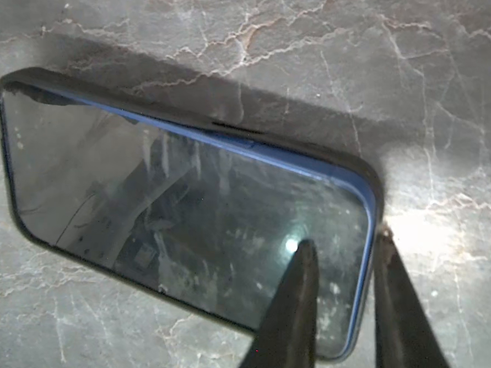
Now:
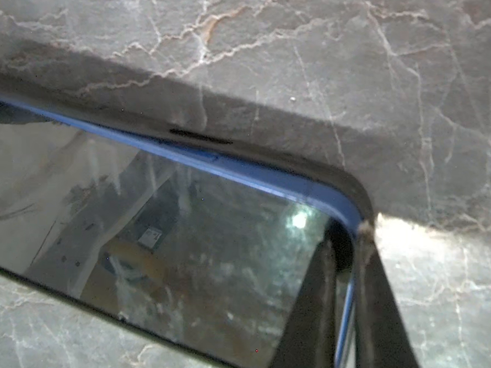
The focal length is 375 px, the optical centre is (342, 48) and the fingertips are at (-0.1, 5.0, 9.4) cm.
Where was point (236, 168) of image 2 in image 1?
[270, 153]
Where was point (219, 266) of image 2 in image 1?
[252, 240]
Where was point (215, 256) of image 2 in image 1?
[248, 231]
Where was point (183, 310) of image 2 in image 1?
[217, 282]
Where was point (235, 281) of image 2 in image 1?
[264, 254]
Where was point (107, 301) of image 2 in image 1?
[148, 274]
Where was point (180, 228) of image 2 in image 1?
[219, 206]
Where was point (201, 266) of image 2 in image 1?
[236, 240]
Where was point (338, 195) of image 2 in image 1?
[356, 176]
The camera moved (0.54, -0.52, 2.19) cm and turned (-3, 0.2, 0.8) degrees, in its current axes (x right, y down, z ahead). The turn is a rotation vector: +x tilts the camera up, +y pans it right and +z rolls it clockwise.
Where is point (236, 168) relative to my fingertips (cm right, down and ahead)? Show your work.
Same point in image 1: (270, 153)
Lens distortion: small
With the camera's turn undone = (270, 153) rotated by (3, -0.2, -0.8) degrees = (271, 133)
Parallax in x = 271 - 236 = 35 px
Pixels from centre = 271 - 342 = -71 px
Depth = (focal length · move right - pixels from centre · move ahead) / parallax = (375 · 0.54 - (-71) · 2.19) / 35 = (202.5 - (-155.49)) / 35 = 357.99 / 35 = 10.2 cm
Right of the camera ≈ -2.9 cm
Down from the camera ≈ 3.1 cm
From the fingertips = (right, down, depth) - fingertips = (-2.9, 3.1, 10.2) - (-0.1, 5.0, 9.4) = (-2.8, -1.9, 0.8) cm
Between the fingers? no
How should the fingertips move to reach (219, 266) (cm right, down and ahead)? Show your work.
Same point in image 1: (252, 240)
Lens distortion: small
With the camera's turn undone = (252, 240) rotated by (3, -0.2, -0.8) degrees = (255, 217)
Parallax in y = 217 - 266 = -49 px
Pixels from centre = 217 - 48 = 169 px
Depth = (focal length · move down - pixels from centre · move ahead) / parallax = (375 · (-0.52) - 169 · 2.19) / (-49) = (-195 - 370.11) / (-49) = -565.11 / (-49) = 11.5 cm
Right of the camera ≈ -3.8 cm
Down from the camera ≈ 6.3 cm
From the fingertips = (right, down, depth) - fingertips = (-3.8, 6.3, 11.5) - (-0.1, 5.0, 9.4) = (-3.7, 1.3, 2.1) cm
Between the fingers? no
